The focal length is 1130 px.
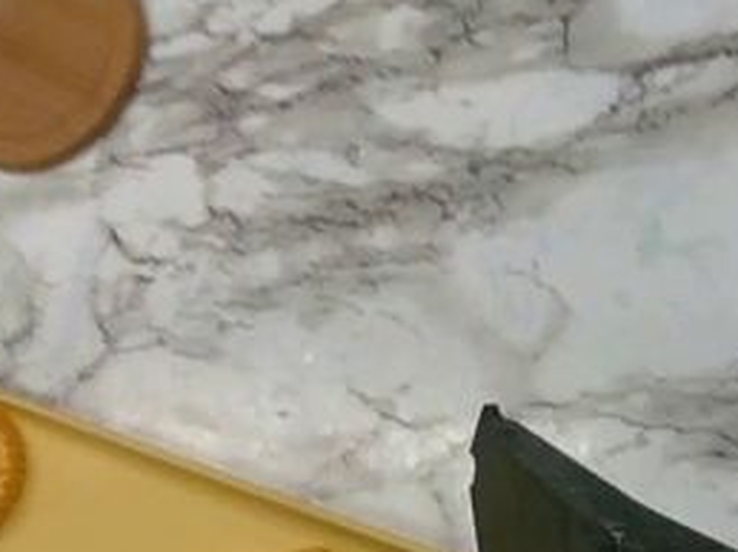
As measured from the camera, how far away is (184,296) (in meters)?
0.379

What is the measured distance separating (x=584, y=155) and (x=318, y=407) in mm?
111

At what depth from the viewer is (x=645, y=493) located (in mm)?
312

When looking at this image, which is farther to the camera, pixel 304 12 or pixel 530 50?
pixel 304 12

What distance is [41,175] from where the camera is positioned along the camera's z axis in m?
0.415

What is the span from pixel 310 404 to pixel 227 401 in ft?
0.096

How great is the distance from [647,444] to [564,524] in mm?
214

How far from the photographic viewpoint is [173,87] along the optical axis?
0.405 metres

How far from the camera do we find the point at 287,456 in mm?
350

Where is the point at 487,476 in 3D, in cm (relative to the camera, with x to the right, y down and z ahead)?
(1.5, 2.5, 14.3)

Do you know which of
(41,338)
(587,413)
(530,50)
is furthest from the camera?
(41,338)

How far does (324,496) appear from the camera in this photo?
0.342 m

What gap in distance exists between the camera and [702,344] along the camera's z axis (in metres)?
0.319

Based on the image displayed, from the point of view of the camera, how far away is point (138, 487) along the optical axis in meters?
0.360

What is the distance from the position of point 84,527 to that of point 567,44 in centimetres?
21.9

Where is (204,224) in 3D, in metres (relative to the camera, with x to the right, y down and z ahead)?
(-0.057, -0.018, 0.384)

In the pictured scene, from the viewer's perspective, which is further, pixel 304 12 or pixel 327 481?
pixel 304 12

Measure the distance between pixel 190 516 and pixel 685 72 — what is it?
0.659ft

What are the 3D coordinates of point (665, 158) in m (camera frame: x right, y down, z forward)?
(0.085, -0.034, 0.337)

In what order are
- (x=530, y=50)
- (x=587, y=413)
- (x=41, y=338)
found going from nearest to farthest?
(x=587, y=413) < (x=530, y=50) < (x=41, y=338)

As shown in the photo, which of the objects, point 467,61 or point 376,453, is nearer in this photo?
point 376,453

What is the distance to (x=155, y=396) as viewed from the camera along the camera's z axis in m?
0.372

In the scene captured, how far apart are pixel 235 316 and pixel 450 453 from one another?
8.6 centimetres
